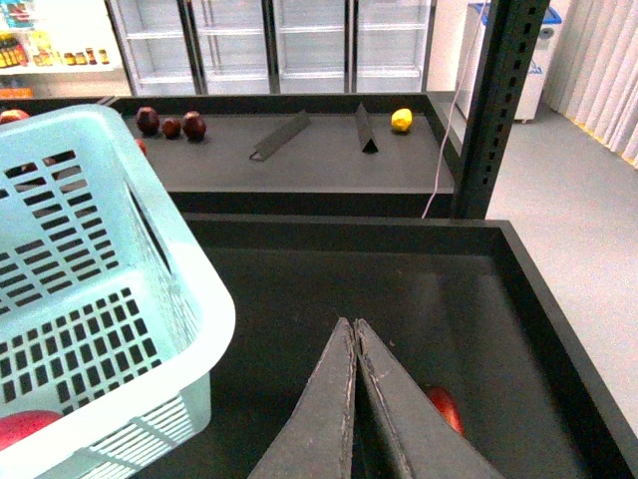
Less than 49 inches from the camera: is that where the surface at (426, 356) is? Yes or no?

yes

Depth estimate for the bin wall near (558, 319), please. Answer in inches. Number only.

22.0

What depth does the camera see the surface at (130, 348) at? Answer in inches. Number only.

15.6

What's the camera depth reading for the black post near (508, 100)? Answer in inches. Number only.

24.8

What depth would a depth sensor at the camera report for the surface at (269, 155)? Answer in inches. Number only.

45.6

